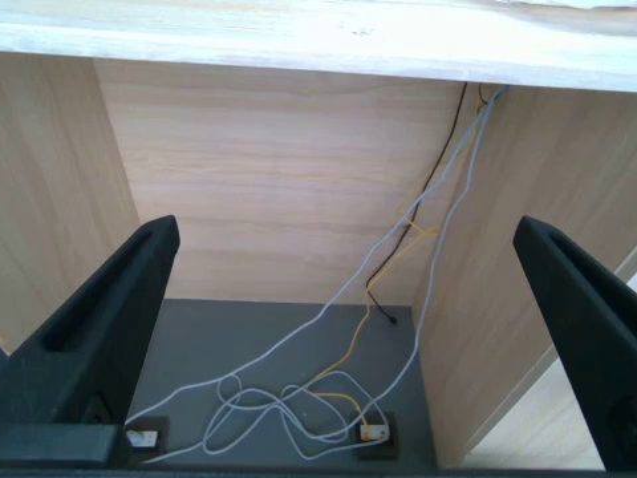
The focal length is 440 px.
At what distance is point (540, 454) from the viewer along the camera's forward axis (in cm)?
93.3

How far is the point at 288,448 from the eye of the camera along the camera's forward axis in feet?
3.604

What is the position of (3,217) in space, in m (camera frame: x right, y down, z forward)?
(-0.431, -0.029, 0.626)

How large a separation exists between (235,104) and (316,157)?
206 millimetres

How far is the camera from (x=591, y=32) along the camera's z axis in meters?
0.386

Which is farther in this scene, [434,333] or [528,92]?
[434,333]

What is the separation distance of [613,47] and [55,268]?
0.797 meters

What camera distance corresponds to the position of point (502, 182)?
2.722ft

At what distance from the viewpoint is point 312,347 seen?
1273 millimetres

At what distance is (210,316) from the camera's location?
4.325 feet

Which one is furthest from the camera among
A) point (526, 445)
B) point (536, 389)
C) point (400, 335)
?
point (400, 335)

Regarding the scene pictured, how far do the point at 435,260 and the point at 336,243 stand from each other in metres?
0.259

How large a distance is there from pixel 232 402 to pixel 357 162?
0.677m

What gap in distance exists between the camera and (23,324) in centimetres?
68.1

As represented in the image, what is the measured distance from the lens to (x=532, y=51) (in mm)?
347

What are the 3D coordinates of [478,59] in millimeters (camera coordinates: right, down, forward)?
(115, -129, 332)

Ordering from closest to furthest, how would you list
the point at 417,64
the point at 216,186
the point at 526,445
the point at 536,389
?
the point at 417,64 → the point at 536,389 → the point at 526,445 → the point at 216,186

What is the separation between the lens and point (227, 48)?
0.325 m

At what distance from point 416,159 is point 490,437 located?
0.580m

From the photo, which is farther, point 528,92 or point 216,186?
point 216,186

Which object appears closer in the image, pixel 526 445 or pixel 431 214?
pixel 526 445

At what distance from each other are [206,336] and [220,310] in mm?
93

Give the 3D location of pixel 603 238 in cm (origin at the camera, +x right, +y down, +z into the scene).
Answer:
(35.3, 0.0, 56.8)
